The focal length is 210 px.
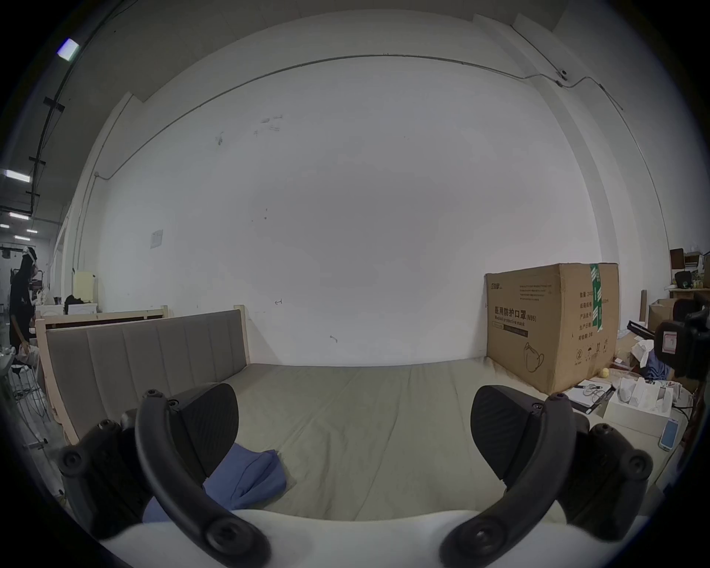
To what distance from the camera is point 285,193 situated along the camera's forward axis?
4.035 ft

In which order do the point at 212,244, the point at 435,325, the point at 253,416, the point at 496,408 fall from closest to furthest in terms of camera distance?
the point at 496,408 < the point at 253,416 < the point at 435,325 < the point at 212,244

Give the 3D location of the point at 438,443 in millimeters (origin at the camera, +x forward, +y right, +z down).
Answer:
(435, 226, 431)

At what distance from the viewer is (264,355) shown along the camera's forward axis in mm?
1210

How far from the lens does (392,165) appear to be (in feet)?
3.851

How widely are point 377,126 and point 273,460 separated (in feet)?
5.844

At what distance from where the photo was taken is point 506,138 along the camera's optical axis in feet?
3.551

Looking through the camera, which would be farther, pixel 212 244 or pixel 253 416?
pixel 212 244

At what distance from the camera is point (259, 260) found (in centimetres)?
123.2

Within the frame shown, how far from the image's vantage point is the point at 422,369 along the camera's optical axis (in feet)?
3.319

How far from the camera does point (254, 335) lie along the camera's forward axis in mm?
1221

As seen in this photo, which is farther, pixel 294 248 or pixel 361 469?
pixel 294 248

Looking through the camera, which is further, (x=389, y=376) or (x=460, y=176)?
(x=460, y=176)

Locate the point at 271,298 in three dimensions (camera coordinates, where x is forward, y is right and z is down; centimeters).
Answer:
(121.8, -51.0, 8.4)

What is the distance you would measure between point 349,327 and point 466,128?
163.5 centimetres

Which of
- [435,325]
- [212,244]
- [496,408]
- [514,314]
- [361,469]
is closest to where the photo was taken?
[496,408]

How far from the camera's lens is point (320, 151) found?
1.219 meters

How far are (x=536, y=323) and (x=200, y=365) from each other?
1483 mm

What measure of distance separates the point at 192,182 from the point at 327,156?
1.235m

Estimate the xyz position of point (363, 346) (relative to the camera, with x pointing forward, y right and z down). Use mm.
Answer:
(1160, 46, 351)

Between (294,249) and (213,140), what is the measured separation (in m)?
1.431

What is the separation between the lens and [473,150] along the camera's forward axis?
1.118 metres

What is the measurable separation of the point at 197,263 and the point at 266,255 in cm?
62.1
